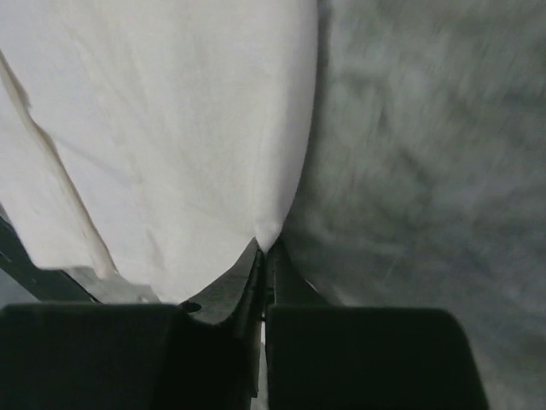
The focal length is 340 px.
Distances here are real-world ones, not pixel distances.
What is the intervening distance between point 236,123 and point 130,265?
0.157 metres

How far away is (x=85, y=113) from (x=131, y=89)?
0.136ft

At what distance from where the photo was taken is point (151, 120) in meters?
0.147

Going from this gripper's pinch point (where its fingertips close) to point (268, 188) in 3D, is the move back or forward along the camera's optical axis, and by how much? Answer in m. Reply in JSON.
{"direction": "back", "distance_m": 0.020}

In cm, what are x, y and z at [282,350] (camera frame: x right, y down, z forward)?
(0.0, 1.4, 3.1)

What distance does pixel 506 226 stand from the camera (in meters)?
0.100

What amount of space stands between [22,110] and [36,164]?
3.8cm

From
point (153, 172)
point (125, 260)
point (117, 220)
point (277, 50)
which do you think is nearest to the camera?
point (277, 50)

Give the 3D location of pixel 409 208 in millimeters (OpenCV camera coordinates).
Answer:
(43, 2, 112)

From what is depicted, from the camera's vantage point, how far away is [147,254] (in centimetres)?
21.4

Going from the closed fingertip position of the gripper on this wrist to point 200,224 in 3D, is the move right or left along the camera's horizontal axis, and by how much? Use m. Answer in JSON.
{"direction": "left", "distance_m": 0.035}

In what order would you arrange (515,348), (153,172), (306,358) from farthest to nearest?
(153,172) → (515,348) → (306,358)

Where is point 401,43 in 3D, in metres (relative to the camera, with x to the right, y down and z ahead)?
(0.032, -0.042, 0.087)

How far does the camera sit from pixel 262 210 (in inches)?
5.33

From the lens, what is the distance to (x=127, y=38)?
12.9cm

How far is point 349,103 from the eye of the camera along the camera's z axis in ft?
0.334

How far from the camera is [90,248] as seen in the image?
0.236m

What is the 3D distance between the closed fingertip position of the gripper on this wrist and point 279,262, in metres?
0.039

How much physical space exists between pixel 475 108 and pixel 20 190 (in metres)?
0.284

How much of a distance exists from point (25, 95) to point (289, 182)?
6.32 inches

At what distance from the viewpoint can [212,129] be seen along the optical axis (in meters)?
0.132

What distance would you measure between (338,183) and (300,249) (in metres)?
0.040

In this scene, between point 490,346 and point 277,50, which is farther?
point 490,346

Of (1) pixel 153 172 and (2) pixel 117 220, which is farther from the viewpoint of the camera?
(2) pixel 117 220

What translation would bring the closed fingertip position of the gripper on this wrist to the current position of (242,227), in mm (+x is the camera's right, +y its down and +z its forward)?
(-12, -7, 5)

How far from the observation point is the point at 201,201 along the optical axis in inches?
6.24

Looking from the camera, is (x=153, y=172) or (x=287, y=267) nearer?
(x=287, y=267)
